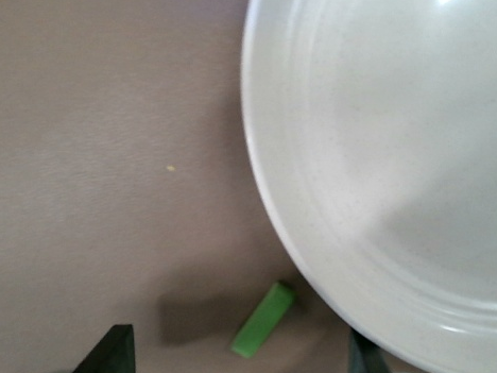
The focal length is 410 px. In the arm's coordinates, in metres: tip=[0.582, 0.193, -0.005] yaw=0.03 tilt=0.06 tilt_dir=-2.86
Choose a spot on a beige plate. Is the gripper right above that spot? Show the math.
Beige plate: at (428, 147)
Where the gripper would land: (245, 340)
Gap right in the image ≈ 0.066 m
Gap up in the image ≈ 0.076 m
Image right, in the arm's axes = (cos(yaw), sin(yaw)) = (cos(0.03), sin(0.03)) = (1.000, 0.030)
Image up, in the arm's axes = (-sin(yaw), cos(yaw)) = (-0.030, 1.000)
Move = gap right * image right + gap up * image up = 0.066 * (1.000, 0.030) + 0.076 * (-0.030, 1.000) = (0.064, 0.078) m
Goal = tip + move = (0.582, 0.193) + (0.064, 0.078) = (0.646, 0.271) m
Length of the move = sqrt(0.064^2 + 0.078^2) = 0.101 m
Lined up (within 0.02 m)? 0.101 >= 0.02, so no
